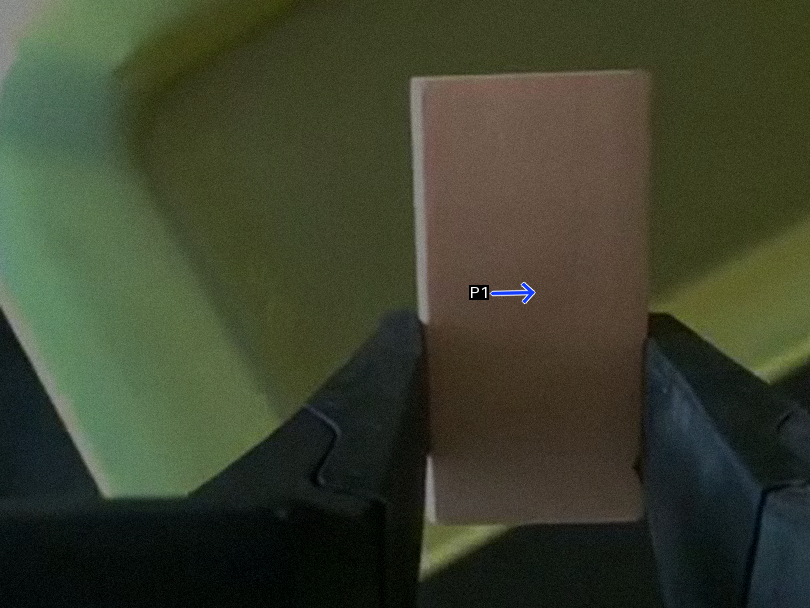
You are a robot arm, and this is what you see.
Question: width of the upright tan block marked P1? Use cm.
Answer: About 2.8 centimeters.

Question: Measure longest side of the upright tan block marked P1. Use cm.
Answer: 5.5 centimeters or so.

